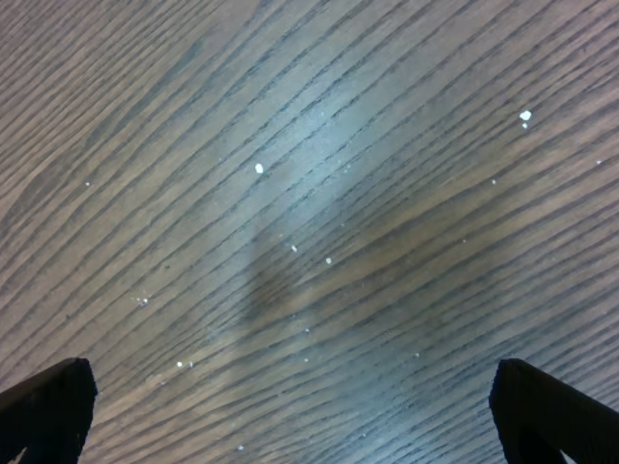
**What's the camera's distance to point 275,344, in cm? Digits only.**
20.2

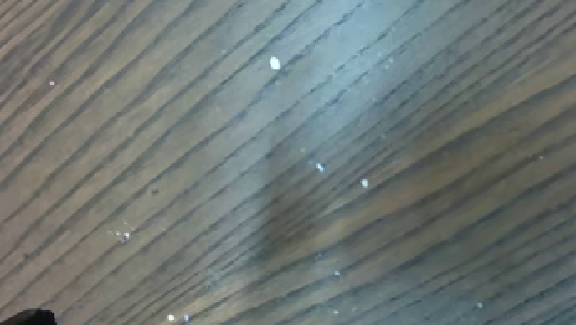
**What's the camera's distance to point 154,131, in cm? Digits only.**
20.8

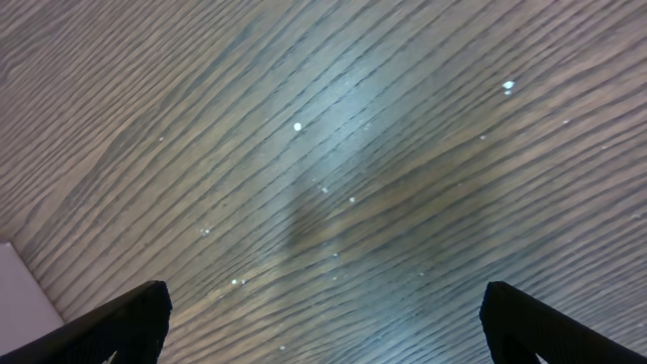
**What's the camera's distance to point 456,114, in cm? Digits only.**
17.9

